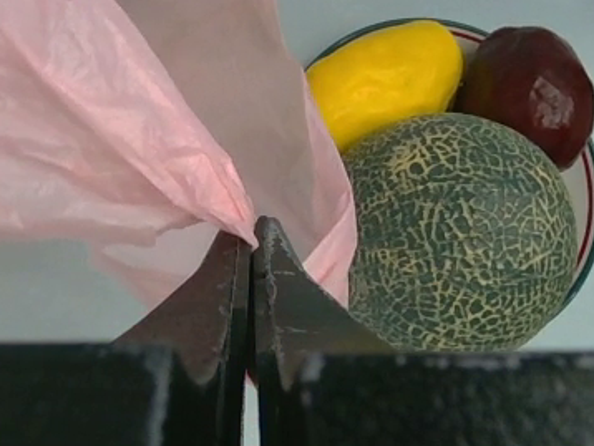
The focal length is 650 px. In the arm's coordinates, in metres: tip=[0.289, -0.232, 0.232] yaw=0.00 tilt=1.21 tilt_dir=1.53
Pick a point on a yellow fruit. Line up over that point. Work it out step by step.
Yellow fruit: pixel (395, 73)
Spot straight below the gripper: (219, 318)
Offset right in the image: about 0.091 m
Offset up in the image: about 0.122 m
Image right, in the arm's axes = (cos(yaw), sin(yaw)) = (cos(0.00), sin(0.00)) = (1.000, 0.000)
Image up, in the arm's axes = (-sin(yaw), cos(yaw)) = (0.000, 1.000)
Move = offset right * image right + offset up * image up = 0.091 * (1.000, 0.000) + 0.122 * (0.000, 1.000) = (0.091, 0.122) m
Target = tip + move = (0.289, -0.232) + (0.091, 0.122) = (0.380, -0.110) m
Length of the move = sqrt(0.091^2 + 0.122^2) = 0.152 m
Lined up before the move (within 0.02 m)? 0.152 >= 0.02, so no
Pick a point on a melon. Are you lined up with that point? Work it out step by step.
Melon: pixel (465, 256)
Spot straight below the gripper: (219, 318)
Offset right in the image: about 0.094 m
Offset up in the image: about 0.014 m
Image right, in the arm's axes = (cos(yaw), sin(yaw)) = (cos(0.00), sin(0.00)) = (1.000, 0.000)
Image up, in the arm's axes = (-sin(yaw), cos(yaw)) = (0.000, 1.000)
Move = offset right * image right + offset up * image up = 0.094 * (1.000, 0.000) + 0.014 * (0.000, 1.000) = (0.094, 0.014) m
Target = tip + move = (0.289, -0.232) + (0.094, 0.014) = (0.383, -0.218) m
Length of the move = sqrt(0.094^2 + 0.014^2) = 0.095 m
Lined up (within 0.02 m)? 0.095 >= 0.02, so no
